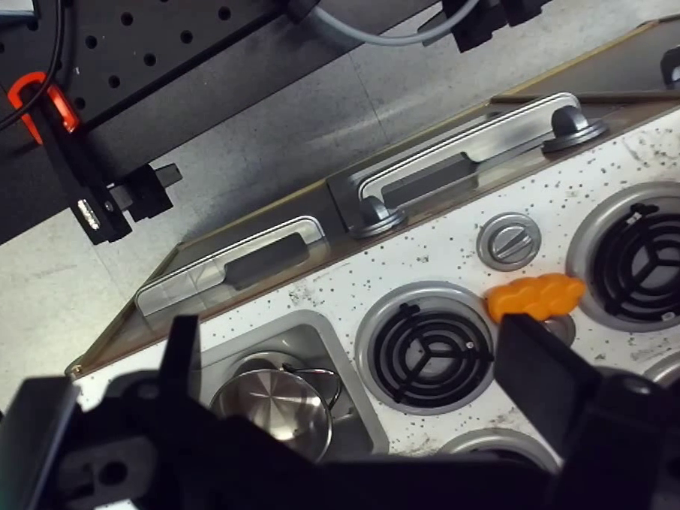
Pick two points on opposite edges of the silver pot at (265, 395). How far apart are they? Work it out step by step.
True span ≈ 11.2 cm
Edge pixels: (236, 375), (332, 420)
Apparent span = √((332 − 236)² + (420 − 375)²) = 106 px
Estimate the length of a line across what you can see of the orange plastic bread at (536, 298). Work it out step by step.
True span ≈ 8.3 cm
Edge pixels: (487, 306), (584, 291)
Apparent span = √((584 − 487)² + (306 − 291)²) = 98 px
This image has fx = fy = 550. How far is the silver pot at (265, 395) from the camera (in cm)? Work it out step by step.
Distance = focal length × true span ÷ apparent span = 550 × 11.2 ÷ 106 = 58.1 cm
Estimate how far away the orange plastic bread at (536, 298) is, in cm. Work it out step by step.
Distance = focal length × true span ÷ apparent span = 550 × 8.3 ÷ 98 = 46.6 cm
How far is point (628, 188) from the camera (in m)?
0.475
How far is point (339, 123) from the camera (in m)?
1.050
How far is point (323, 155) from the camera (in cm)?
106.8
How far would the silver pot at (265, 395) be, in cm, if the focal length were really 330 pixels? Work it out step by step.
Distance = focal length × true span ÷ apparent span = 330 × 11.2 ÷ 106 = 34.9 cm
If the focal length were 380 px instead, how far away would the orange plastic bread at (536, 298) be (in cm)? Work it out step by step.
Distance = focal length × true span ÷ apparent span = 380 × 8.3 ÷ 98 = 32.2 cm
